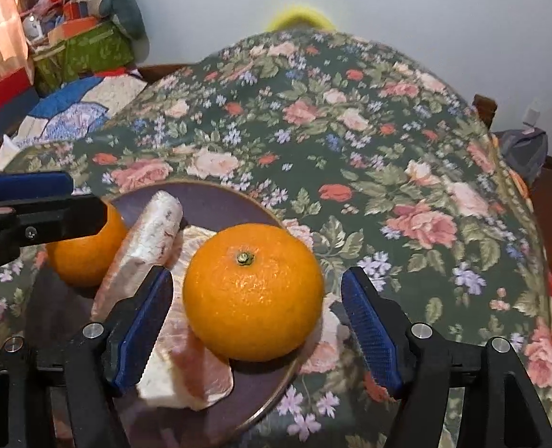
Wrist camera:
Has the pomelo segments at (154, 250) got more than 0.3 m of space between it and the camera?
no
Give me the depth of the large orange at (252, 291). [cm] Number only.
11.5
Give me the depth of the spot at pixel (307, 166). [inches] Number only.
10.5
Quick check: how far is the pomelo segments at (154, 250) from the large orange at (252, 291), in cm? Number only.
7.0
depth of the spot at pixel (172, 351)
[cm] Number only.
13.7
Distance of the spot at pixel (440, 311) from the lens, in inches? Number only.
6.5
